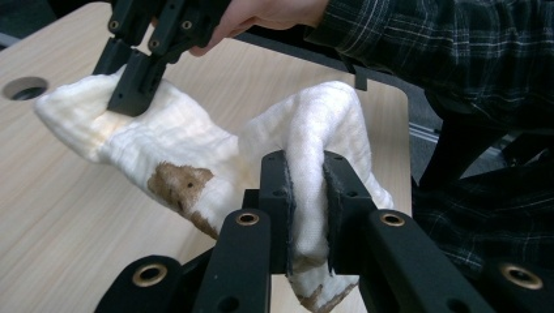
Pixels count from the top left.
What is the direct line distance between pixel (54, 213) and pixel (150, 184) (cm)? 20.4 centimetres
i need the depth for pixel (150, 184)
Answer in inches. 5.8 inches
